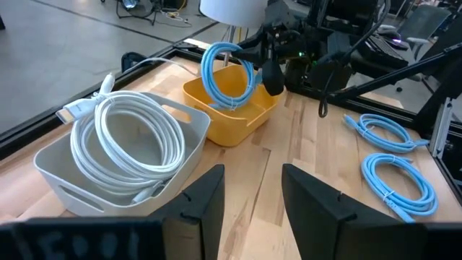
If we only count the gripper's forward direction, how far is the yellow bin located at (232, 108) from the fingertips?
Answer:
About 34.7 centimeters, forward only.
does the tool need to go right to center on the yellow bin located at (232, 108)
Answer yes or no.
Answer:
No.
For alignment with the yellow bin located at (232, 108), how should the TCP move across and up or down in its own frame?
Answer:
It's 1.2 centimeters left and 5.7 centimeters down in the gripper's frame.
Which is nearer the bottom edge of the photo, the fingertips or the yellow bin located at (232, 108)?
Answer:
The fingertips are closer to the bottom edge than the yellow bin located at (232, 108).
